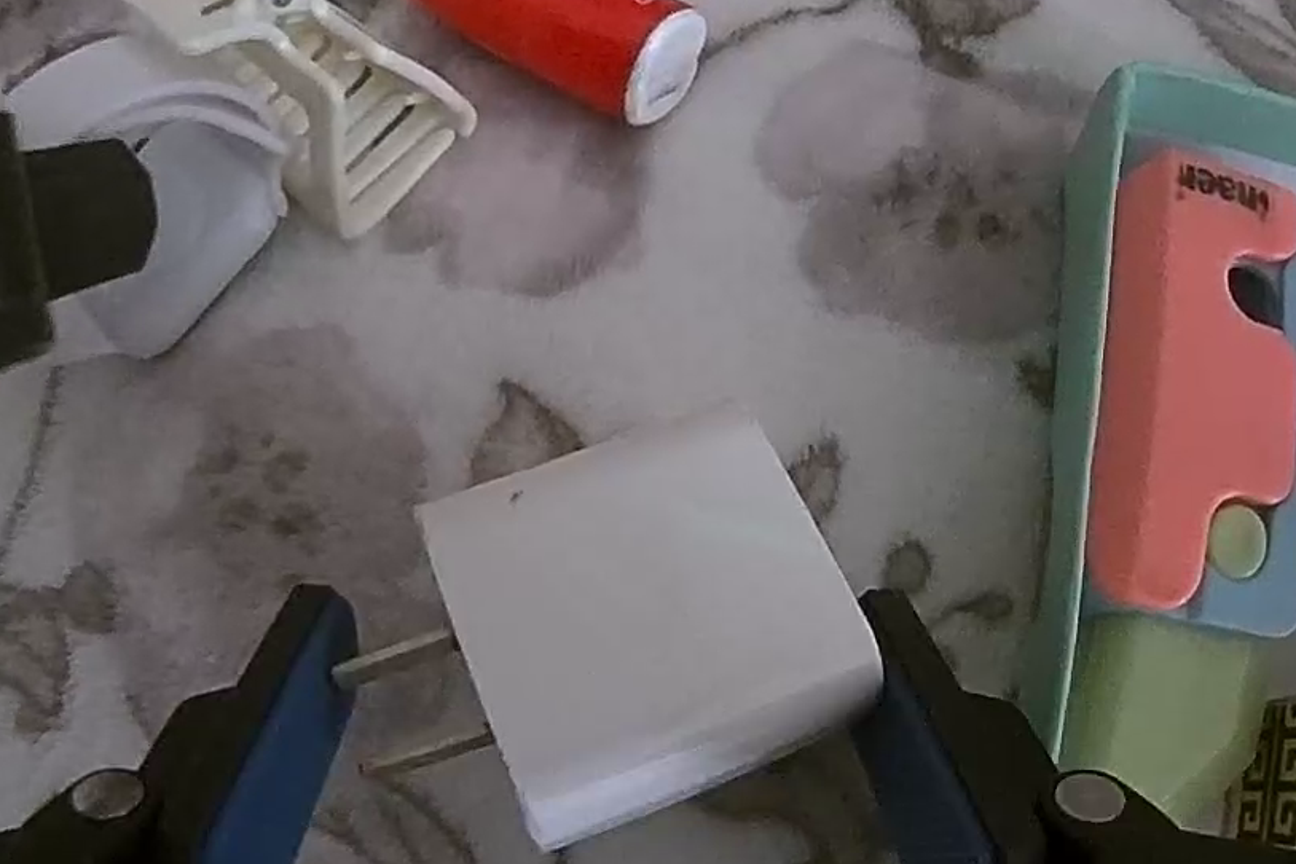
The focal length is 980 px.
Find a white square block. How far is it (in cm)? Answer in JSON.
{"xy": [652, 612], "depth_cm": 10.3}
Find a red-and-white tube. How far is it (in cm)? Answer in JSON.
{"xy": [600, 37], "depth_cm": 15.0}
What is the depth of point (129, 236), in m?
0.11
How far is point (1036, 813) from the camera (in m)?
0.07
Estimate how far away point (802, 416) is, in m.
0.14
